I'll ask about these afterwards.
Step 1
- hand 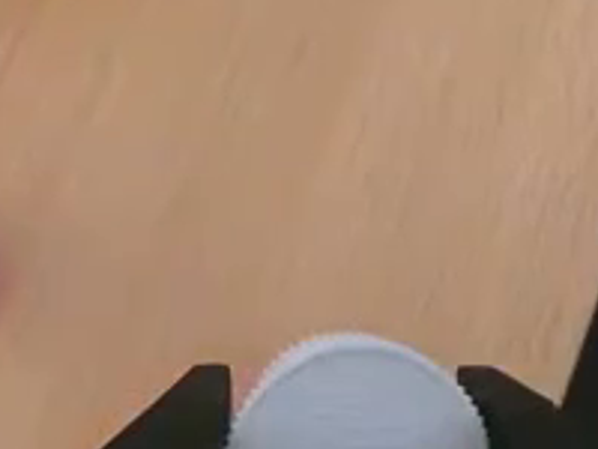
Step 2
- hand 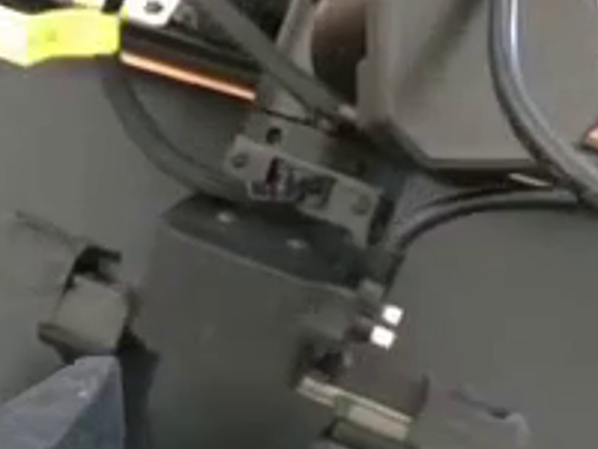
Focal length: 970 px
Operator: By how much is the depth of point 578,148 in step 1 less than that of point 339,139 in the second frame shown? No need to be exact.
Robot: 12 cm
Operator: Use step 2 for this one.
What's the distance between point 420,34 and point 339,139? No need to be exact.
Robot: 6 cm
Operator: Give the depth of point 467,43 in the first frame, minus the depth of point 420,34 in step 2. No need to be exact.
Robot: -6 cm
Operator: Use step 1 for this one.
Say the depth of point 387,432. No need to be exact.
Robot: 9 cm
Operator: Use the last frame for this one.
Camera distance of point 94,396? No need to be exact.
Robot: 9 cm
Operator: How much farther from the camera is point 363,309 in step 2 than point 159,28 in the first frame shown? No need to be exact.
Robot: 9 cm
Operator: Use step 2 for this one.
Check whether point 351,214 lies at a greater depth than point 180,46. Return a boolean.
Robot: False
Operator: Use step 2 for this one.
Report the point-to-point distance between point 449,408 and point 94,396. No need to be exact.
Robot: 21 cm
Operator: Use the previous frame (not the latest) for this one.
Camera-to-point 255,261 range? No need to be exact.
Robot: 15 cm
